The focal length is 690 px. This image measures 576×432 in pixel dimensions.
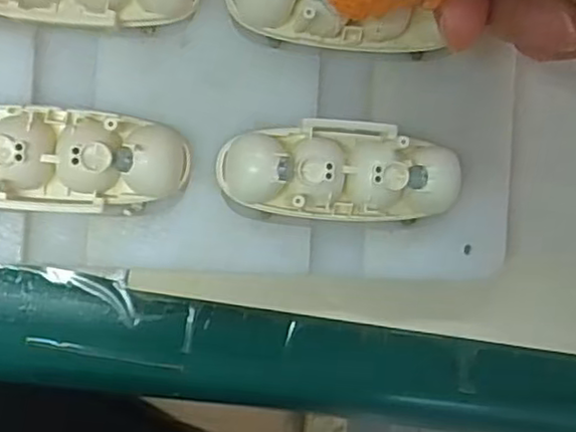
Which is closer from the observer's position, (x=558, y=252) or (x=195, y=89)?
(x=195, y=89)

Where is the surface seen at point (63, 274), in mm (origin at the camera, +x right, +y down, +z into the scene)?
(-63, 17, 194)

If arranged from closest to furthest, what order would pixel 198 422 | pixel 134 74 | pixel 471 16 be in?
pixel 471 16 → pixel 134 74 → pixel 198 422

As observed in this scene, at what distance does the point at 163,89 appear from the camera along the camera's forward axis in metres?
0.178

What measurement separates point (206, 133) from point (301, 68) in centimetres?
3.1

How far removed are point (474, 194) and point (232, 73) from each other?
7.5 cm

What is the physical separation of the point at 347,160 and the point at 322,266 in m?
0.030

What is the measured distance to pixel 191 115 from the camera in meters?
0.180

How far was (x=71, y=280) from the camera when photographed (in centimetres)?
19.5

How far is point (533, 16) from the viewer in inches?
5.71

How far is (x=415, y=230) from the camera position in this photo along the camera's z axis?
19.1 cm

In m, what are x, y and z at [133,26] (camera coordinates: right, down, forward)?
(-0.040, -0.048, 0.175)

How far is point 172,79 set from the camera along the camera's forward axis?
0.178 meters

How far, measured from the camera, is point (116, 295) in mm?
197

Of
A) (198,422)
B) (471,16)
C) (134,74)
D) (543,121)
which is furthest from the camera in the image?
(198,422)

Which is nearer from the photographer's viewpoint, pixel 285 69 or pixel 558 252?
pixel 285 69

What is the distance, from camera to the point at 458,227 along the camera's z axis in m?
0.192

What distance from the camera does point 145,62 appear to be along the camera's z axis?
0.177 metres

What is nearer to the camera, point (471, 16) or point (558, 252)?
point (471, 16)

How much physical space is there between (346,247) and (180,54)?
68mm

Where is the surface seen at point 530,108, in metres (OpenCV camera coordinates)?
(0.076, -0.034, 0.213)
